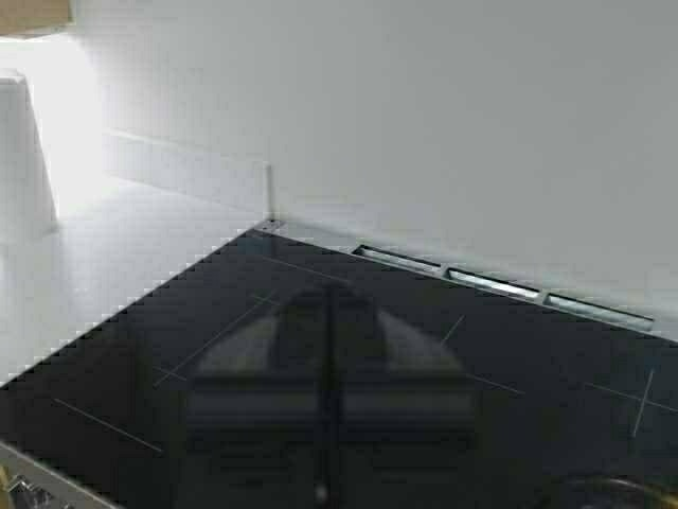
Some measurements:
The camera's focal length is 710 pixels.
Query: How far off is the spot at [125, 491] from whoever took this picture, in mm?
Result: Estimated at 608 millimeters.
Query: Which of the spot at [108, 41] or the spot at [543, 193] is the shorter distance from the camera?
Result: I'd say the spot at [543, 193].
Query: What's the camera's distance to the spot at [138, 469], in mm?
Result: I'd say 634 millimeters.
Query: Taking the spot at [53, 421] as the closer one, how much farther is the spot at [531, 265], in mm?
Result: Roughly 240 millimeters farther from the camera.
